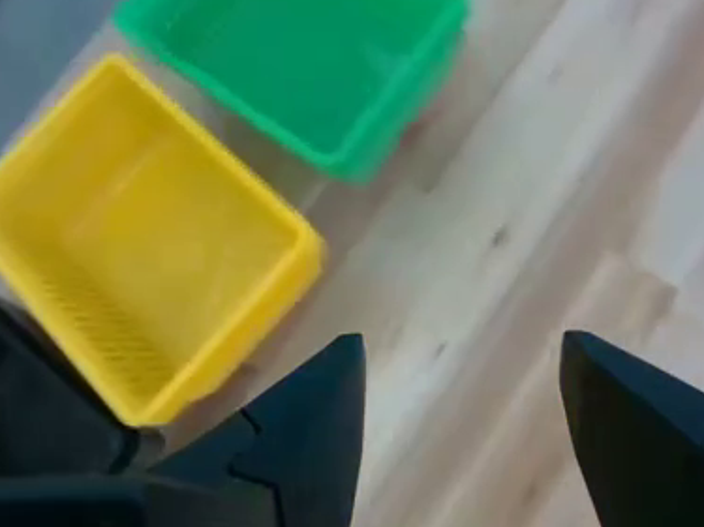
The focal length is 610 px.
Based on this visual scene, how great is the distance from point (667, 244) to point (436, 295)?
138 millimetres

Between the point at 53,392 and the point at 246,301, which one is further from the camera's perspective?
the point at 53,392

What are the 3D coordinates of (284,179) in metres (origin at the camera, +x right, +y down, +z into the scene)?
(-0.044, -0.056, 0.407)

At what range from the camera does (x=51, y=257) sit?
1.149 feet

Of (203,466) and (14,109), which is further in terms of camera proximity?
(14,109)

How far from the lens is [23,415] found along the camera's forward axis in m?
0.367

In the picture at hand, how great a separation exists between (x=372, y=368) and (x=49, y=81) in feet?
5.179

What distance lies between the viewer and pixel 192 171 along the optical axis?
0.392 meters

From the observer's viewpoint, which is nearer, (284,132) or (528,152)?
(284,132)

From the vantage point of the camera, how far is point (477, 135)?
38.4 centimetres

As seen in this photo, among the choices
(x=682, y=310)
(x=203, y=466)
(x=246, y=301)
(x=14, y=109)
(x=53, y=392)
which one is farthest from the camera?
(x=14, y=109)

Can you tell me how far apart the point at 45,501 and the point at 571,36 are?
416 millimetres

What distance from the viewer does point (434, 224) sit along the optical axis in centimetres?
37.7

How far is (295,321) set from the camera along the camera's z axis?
1.261 ft

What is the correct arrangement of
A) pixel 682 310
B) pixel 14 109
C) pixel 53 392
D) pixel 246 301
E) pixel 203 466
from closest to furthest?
pixel 203 466, pixel 246 301, pixel 682 310, pixel 53 392, pixel 14 109

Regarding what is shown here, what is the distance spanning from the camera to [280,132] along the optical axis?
286 millimetres

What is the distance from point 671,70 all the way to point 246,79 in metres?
0.265

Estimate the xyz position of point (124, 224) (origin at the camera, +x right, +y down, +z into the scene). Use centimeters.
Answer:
(-14.0, -2.5, 39.1)

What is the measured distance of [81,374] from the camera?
1.009 ft

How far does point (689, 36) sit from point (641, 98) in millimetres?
53

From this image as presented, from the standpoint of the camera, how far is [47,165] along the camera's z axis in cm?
33.6

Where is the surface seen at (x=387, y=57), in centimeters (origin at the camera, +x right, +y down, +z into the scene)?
(2.2, -12.3, 36.0)

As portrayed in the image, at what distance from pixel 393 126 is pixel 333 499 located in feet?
0.821
